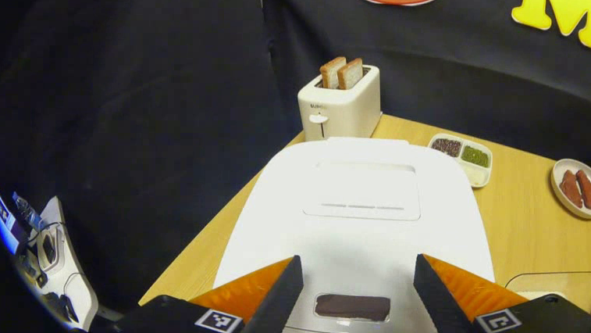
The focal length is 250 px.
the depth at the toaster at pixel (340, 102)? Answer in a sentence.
The camera is 16.2 inches from the toaster at pixel (340, 102).

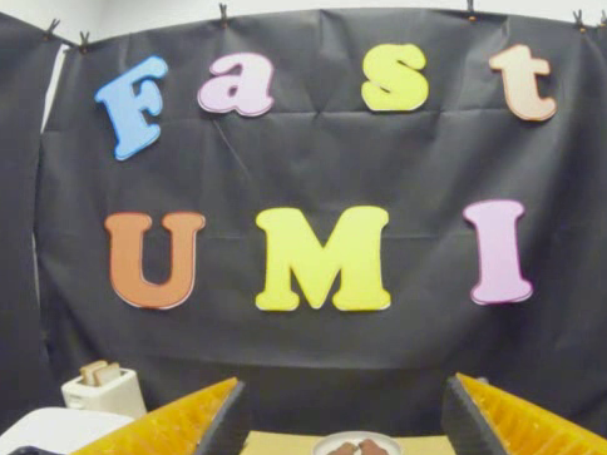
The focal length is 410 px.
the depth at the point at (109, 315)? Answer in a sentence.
The camera is 42.5 inches from the point at (109, 315).

